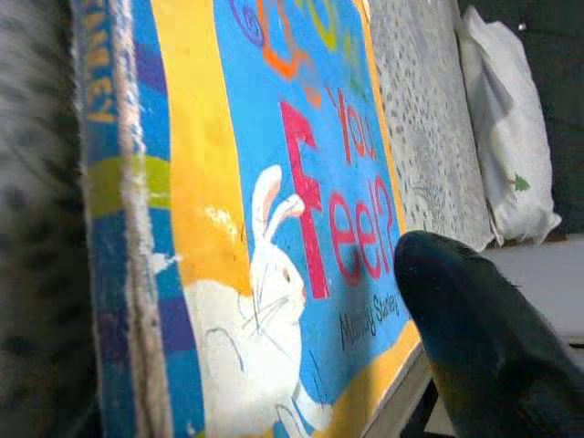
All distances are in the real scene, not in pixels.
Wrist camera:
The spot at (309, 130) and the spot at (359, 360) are 6.9 cm apart.
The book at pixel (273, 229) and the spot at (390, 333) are 7.1 cm apart.
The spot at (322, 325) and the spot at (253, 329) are 2.8 cm apart.
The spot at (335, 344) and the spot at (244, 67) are 7.2 cm apart.
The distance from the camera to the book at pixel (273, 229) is 8.2 cm.
